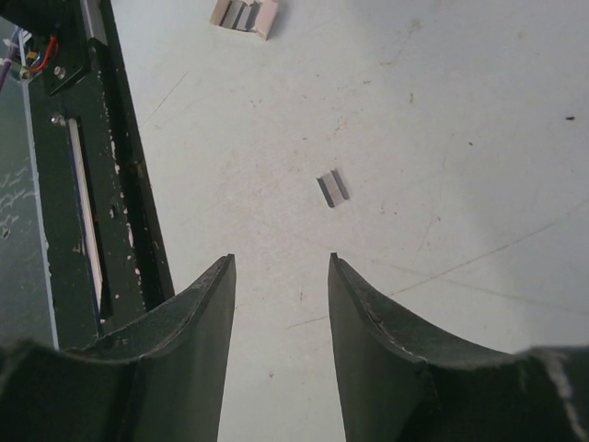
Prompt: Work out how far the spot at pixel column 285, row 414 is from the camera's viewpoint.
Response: approximately 11.4 in

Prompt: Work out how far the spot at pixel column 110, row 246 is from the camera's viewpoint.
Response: approximately 15.2 in

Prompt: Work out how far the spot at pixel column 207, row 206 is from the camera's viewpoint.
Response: approximately 13.7 in

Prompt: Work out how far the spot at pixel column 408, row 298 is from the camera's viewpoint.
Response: approximately 10.5 in

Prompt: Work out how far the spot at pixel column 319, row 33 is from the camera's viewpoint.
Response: approximately 12.8 in

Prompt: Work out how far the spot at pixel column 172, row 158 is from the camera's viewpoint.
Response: approximately 14.7 in

